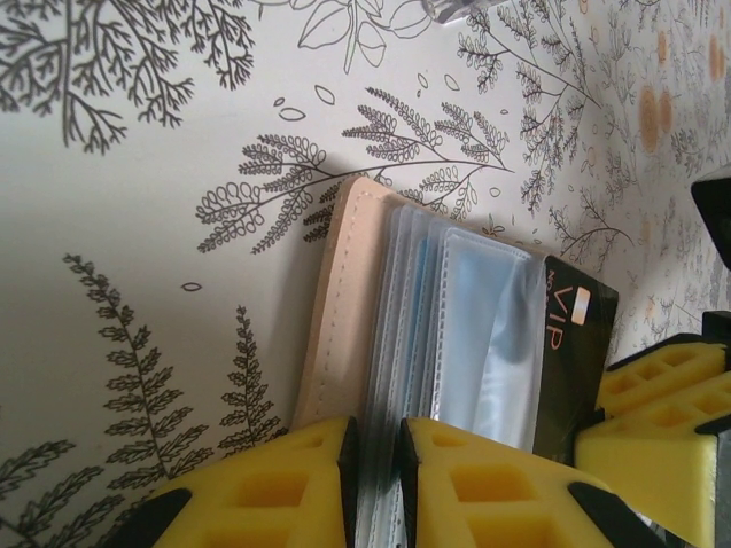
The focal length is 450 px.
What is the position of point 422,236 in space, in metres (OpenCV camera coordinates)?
(0.013, -0.008, 0.098)

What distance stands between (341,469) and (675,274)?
0.335 metres

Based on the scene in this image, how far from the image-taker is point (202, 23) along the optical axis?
0.252 feet

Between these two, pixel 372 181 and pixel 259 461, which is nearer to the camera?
pixel 259 461

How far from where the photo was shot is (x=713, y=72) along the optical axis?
15.37 inches

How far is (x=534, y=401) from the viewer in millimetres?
125

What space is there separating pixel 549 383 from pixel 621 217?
144mm

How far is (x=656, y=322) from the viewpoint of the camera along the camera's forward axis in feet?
0.936

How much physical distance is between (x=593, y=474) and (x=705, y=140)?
0.367 metres

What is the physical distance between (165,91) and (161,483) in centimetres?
6.5

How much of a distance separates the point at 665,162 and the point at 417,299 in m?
0.278

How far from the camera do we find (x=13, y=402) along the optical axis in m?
0.060

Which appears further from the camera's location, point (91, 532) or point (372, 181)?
point (372, 181)

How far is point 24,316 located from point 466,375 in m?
0.085

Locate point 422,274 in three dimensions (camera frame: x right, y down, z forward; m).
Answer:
(0.013, 0.000, 0.098)

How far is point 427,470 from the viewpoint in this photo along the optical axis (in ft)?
0.221

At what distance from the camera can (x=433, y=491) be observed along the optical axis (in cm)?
6.2

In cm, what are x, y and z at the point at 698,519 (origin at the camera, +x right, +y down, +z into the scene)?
(9.3, 6.9, 12.3)

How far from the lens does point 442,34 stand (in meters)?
0.123

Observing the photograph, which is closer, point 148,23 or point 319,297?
point 148,23

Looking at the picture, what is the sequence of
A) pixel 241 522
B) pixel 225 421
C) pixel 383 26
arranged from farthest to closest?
1. pixel 383 26
2. pixel 225 421
3. pixel 241 522

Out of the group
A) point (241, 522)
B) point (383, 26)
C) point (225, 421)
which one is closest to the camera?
point (241, 522)

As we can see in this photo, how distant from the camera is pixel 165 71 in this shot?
73 mm
